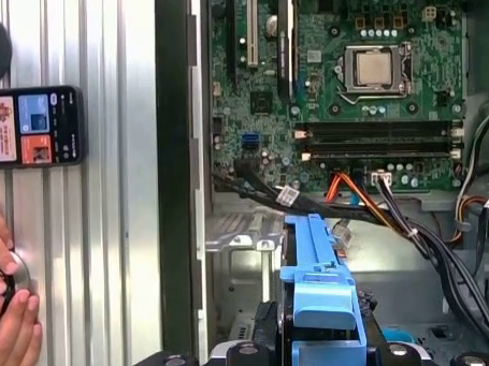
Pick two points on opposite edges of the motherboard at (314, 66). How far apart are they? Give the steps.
True size ≈ 24.3 cm
Endpoints: (212, 66), (462, 66)
Apparent size = 462 − 212 = 250 px
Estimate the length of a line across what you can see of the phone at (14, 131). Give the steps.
True size ≈ 7.8 cm
Endpoints: (12, 89), (16, 167)
Apparent size = √((16 − 12)² + (167 − 89)²) = 78 px
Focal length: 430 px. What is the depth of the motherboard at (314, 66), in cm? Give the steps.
Distance from the camera = focal length × true size / apparent size = 430 × 24.3 / 250 = 41.8 cm
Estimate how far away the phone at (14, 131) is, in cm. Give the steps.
Distance from the camera = focal length × true size / apparent size = 430 × 7.8 / 78 = 43.0 cm
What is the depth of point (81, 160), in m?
0.423
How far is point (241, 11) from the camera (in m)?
0.407
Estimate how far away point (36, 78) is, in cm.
43.0
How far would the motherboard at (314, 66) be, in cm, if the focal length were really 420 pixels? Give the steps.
Distance from the camera = focal length × true size / apparent size = 420 × 24.3 / 250 = 40.8 cm
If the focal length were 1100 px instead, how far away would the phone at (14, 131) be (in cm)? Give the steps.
Distance from the camera = focal length × true size / apparent size = 1100 × 7.8 / 78 = 110.0 cm
